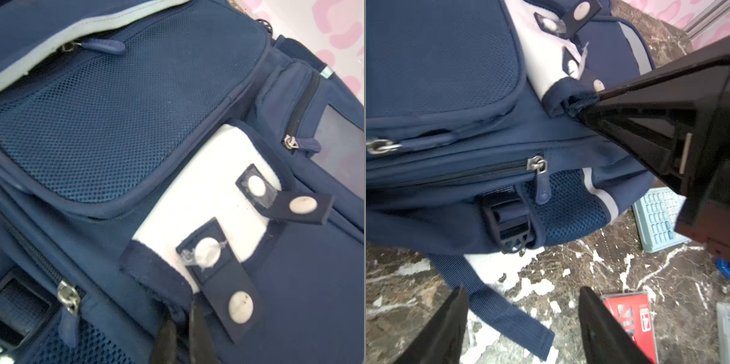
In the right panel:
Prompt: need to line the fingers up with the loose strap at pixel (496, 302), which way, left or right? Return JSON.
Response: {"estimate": "left"}

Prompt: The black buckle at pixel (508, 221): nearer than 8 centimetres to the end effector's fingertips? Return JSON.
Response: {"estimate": true}

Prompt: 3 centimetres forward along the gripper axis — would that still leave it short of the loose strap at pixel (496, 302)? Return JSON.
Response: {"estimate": true}

